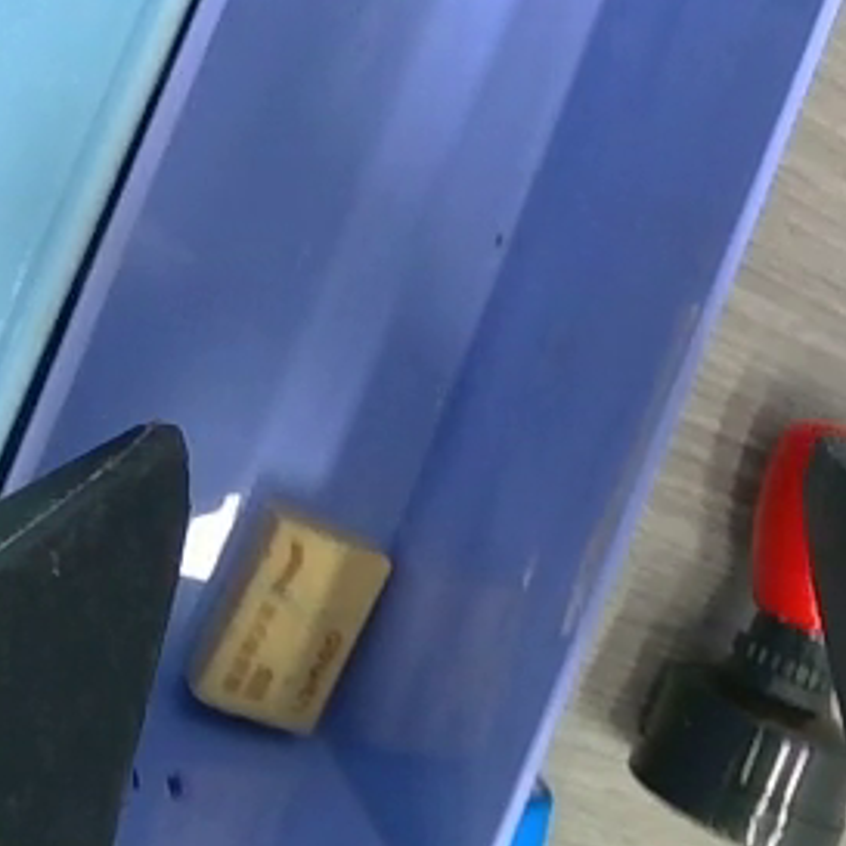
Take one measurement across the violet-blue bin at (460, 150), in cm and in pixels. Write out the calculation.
True span: about 7.2 cm
Opposite edges: (120, 199), (676, 410)
Span in the image = sqrt((676 - 120)^2 + (410 - 199)^2) = 595 px
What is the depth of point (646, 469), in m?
0.155
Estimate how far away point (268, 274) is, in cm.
20.3
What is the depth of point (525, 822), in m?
0.208
